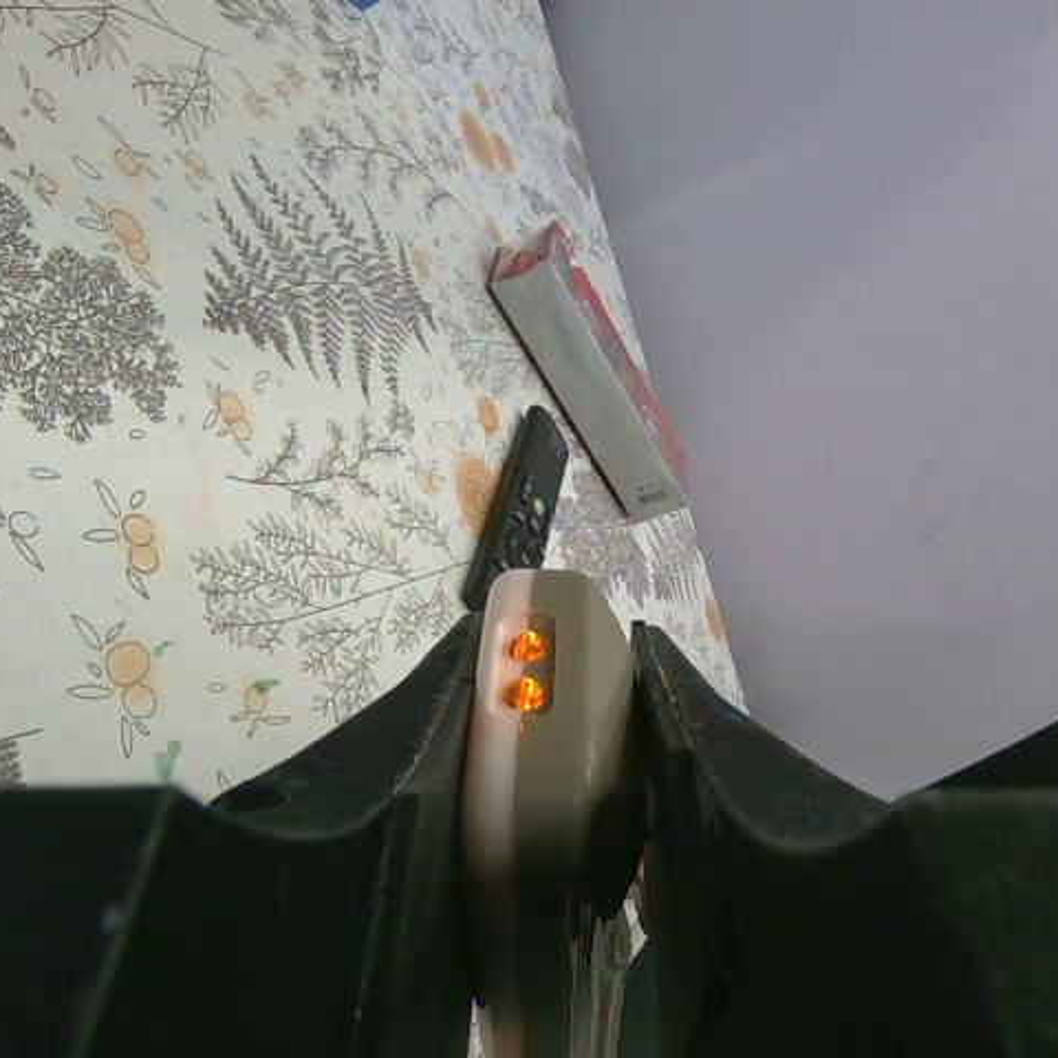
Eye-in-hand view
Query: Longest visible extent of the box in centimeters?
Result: 19
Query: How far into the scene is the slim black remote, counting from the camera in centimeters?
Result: 42
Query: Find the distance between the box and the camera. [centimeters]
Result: 49
